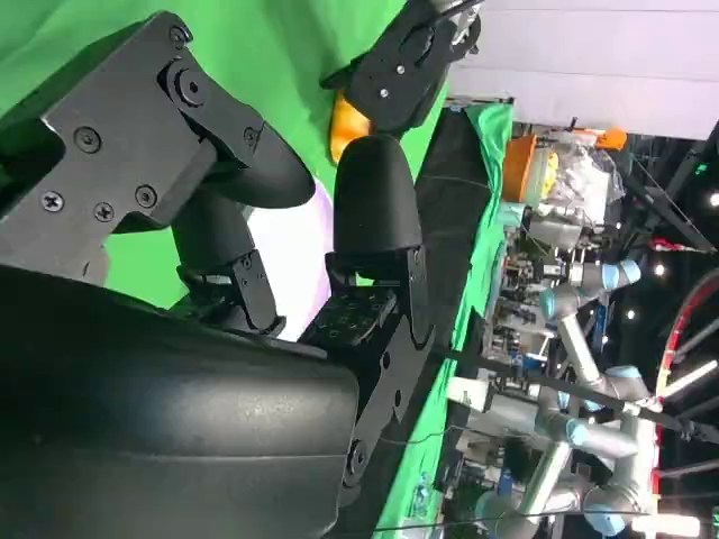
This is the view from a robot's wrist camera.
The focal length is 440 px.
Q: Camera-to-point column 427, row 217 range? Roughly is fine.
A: 1065 millimetres
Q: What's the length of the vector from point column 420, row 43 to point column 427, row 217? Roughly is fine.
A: 736 millimetres
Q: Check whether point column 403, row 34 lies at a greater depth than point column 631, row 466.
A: no
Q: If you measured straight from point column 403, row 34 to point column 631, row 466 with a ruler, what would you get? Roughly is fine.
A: 1176 millimetres
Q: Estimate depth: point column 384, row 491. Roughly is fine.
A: 817 millimetres
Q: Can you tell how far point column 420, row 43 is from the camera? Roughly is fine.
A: 339 millimetres
